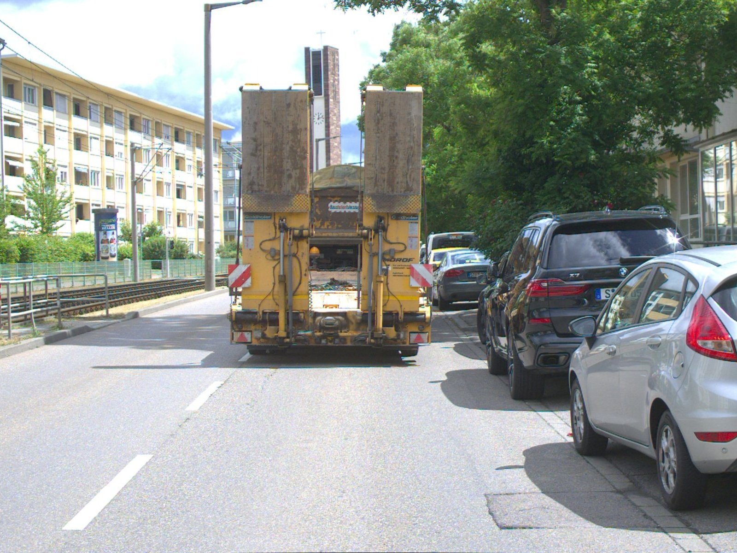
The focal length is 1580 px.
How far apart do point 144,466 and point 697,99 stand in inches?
767

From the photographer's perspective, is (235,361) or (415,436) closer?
(415,436)

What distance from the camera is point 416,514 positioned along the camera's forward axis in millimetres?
9102

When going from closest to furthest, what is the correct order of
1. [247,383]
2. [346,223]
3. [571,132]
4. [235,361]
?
1. [247,383]
2. [235,361]
3. [571,132]
4. [346,223]

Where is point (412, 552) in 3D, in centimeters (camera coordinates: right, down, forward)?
(22, 139, 801)

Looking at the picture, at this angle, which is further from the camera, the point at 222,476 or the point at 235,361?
the point at 235,361

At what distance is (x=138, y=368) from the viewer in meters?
19.3

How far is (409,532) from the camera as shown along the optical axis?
849 cm

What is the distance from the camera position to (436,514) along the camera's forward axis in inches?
358

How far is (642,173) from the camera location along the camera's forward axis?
28.5 m

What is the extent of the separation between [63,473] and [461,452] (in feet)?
9.77

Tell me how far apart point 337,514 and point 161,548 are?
130cm

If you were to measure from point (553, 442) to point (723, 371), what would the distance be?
4.00 m

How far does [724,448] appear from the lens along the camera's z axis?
334 inches

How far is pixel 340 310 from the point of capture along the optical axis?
1972 centimetres

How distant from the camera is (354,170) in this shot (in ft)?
101

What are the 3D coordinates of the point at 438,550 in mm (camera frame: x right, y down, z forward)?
(361, 1404, 8151)

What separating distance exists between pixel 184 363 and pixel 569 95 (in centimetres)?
1041

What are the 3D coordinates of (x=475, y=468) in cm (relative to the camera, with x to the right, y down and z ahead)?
(74, 132, 1093)

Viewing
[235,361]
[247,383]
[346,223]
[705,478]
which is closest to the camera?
[705,478]

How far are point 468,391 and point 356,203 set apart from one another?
46.7 feet

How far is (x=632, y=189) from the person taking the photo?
94.7ft

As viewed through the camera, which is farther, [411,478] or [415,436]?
[415,436]
